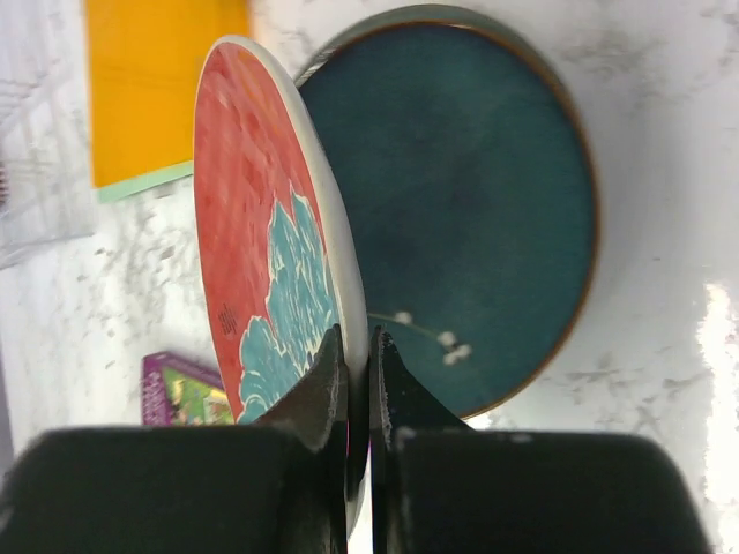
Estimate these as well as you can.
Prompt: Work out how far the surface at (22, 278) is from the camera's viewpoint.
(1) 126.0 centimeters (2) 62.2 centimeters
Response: (2)

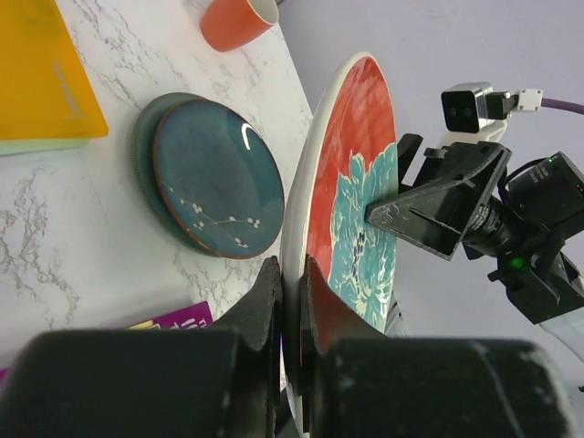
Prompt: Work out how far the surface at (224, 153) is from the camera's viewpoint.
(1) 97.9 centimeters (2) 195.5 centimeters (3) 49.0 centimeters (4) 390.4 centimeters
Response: (3)

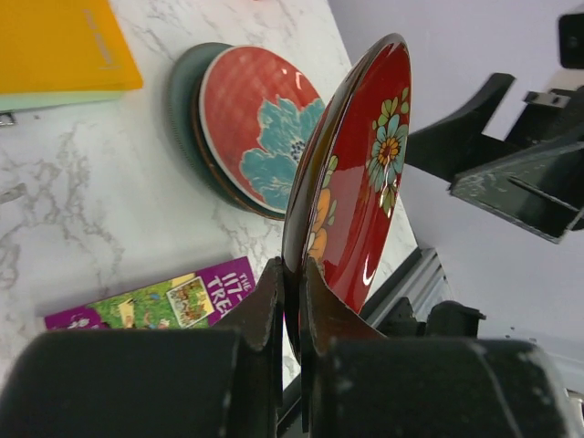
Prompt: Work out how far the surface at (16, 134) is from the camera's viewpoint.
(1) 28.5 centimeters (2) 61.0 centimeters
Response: (1)

